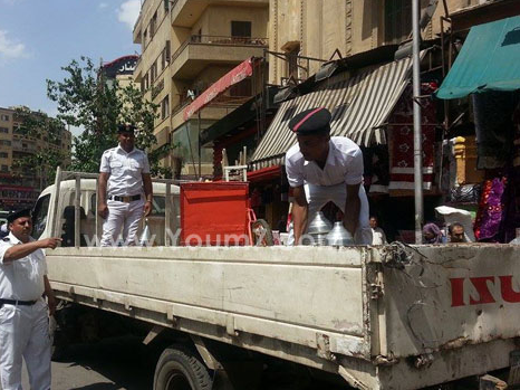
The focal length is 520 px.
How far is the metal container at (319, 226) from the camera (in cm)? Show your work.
Edge pixels: (318, 211), (318, 245)
Physical size ≈ 21.0 cm
Size in pixels = 245 - 211 = 34 px
Depth = focal length · physical size / size in pixels = 520 · 21.0 / 34 = 321.2 cm
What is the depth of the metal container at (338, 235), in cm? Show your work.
Edge pixels: (326, 238), (353, 238)
Physical size ≈ 15.2 cm
Size in pixels = 353 - 326 = 27 px
Depth = focal length · physical size / size in pixels = 520 · 15.2 / 27 = 292.7 cm
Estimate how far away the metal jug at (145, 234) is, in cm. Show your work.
Edge pixels: (148, 219), (143, 246)
Physical size ≈ 32.5 cm
Size in pixels = √((148 - 143)² + (246 - 219)²) = 27 px
Depth = focal length · physical size / size in pixels = 520 · 32.5 / 27 = 625.9 cm
